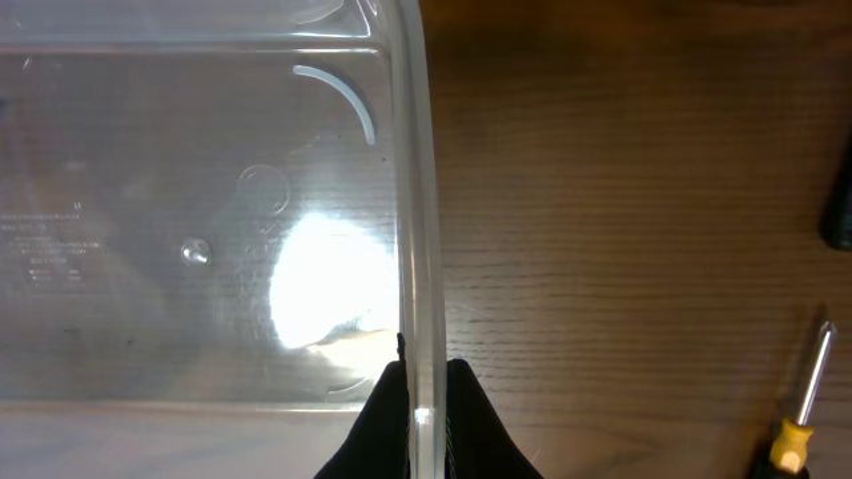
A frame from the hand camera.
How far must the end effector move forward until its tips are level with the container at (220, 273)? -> Roughly 8.8 centimeters.
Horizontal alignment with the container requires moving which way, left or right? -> Left, judging by the image.
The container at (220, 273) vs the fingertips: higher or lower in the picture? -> In the picture, the container at (220, 273) appears higher than the fingertips.
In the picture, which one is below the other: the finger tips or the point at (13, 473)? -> In the picture, the point at (13, 473) is below the finger tips.
